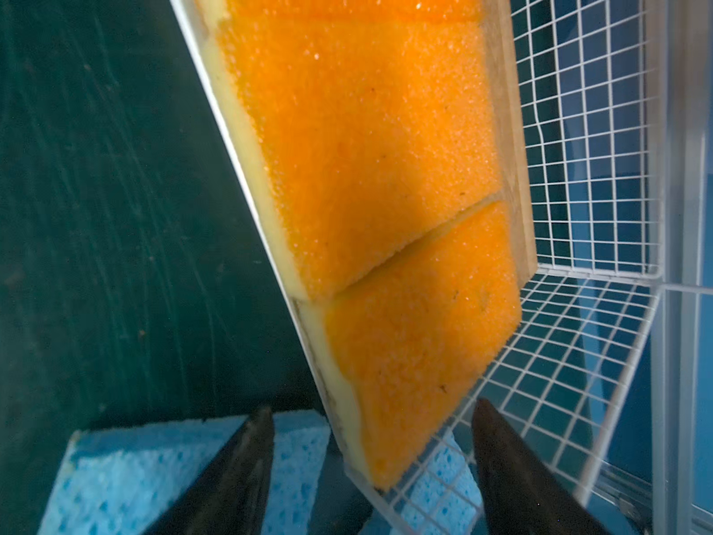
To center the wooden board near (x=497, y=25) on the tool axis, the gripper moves 79 mm right and 117 mm up.
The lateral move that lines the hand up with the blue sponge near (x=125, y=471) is 61 mm left.
